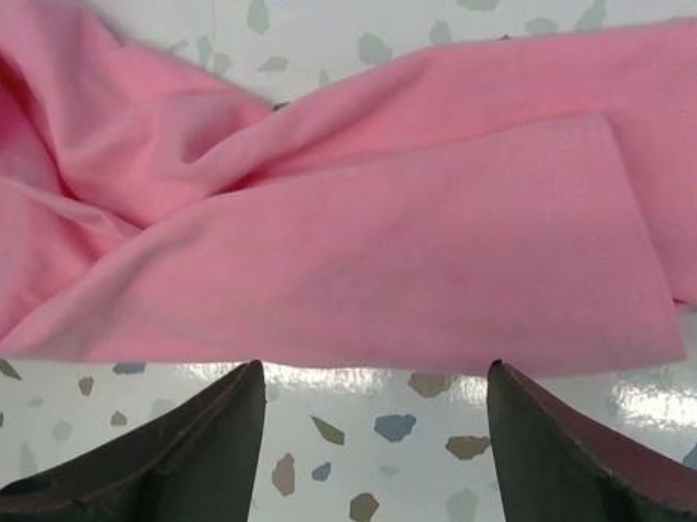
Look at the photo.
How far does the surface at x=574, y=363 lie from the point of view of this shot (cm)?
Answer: ~19.6 centimeters.
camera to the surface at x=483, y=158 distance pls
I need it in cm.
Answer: ~21.0 centimeters.
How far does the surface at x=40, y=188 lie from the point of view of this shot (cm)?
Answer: ~24.7 centimeters.
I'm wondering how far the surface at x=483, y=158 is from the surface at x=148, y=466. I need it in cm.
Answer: ~16.1 centimeters.
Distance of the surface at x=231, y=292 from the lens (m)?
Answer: ~0.235 meters.
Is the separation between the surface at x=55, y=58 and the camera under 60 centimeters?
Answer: Yes.
